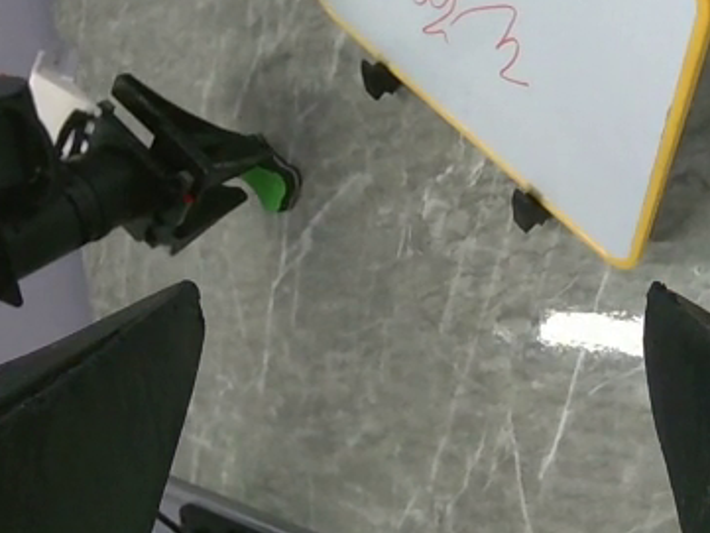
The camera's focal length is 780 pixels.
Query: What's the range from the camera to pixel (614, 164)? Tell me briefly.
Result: Somewhere near 353 mm.
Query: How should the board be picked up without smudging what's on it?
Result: Grip it by its edge and keep clear of the marks on its surface.
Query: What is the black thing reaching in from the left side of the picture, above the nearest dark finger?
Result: It is a black robot arm with a gripper at its end.
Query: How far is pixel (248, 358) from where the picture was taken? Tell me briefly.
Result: 726 mm.
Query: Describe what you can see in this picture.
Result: A yellow-edged whiteboard with red marker writing lies on a grey, marble-patterned surface, with a black robot gripper holding or touching a green and black object at the left and dark gripper fingers in the foreground.
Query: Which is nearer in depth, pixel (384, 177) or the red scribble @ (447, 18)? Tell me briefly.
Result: The red scribble @ (447, 18) is nearer.
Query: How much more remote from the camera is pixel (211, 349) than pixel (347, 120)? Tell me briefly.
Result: Pixel (211, 349) is 186 mm farther back.
